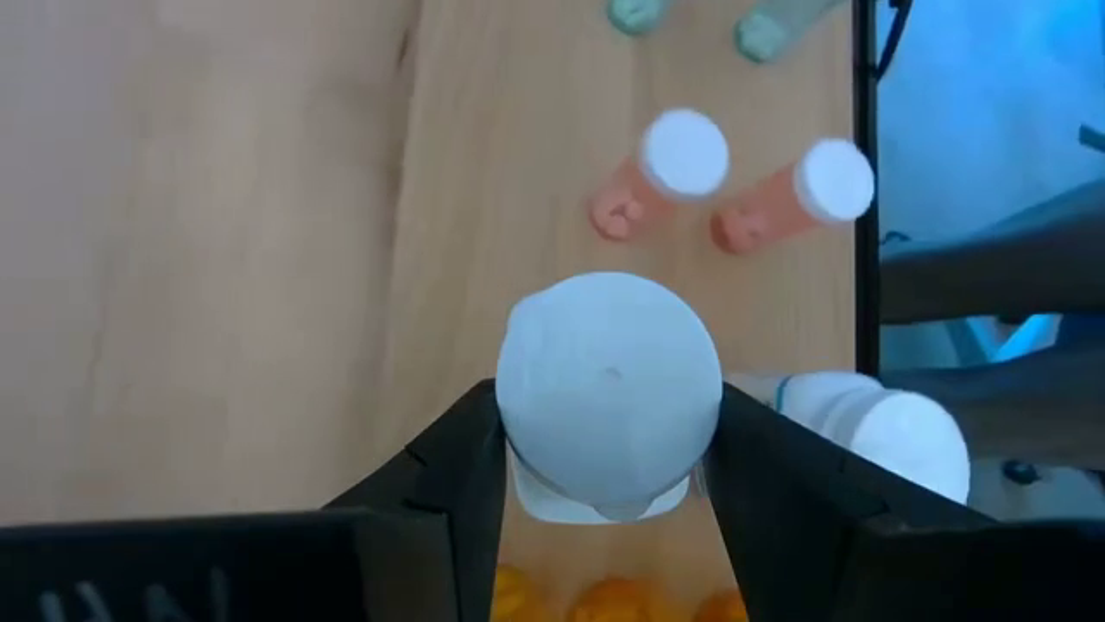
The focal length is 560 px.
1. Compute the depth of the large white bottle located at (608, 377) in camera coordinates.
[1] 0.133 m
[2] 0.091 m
2
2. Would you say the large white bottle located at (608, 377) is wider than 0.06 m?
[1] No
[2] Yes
1
